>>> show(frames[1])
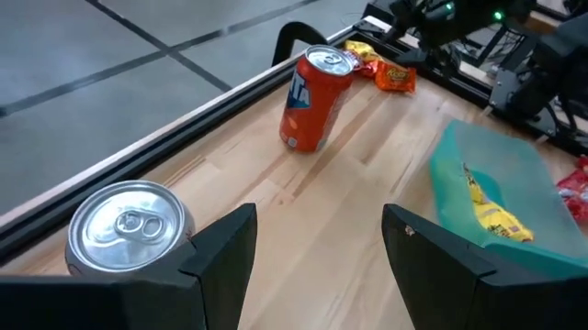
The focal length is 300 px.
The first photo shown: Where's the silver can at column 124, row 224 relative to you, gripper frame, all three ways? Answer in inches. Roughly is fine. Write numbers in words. left by four inches, down by one inch and forward by one inch
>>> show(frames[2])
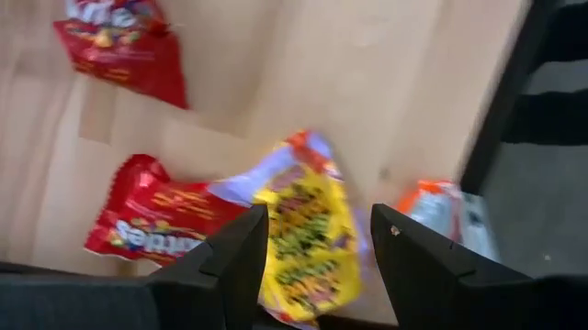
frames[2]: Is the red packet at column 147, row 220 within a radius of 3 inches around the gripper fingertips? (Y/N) N
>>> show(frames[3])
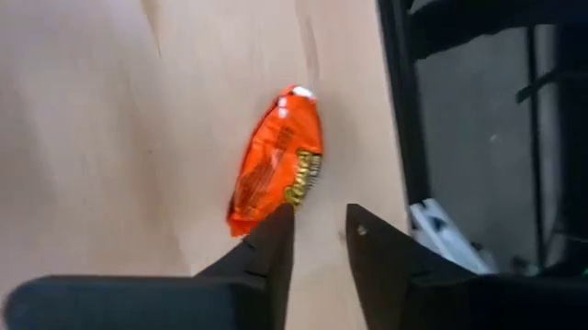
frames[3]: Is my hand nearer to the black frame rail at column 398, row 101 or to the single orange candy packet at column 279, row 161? the single orange candy packet
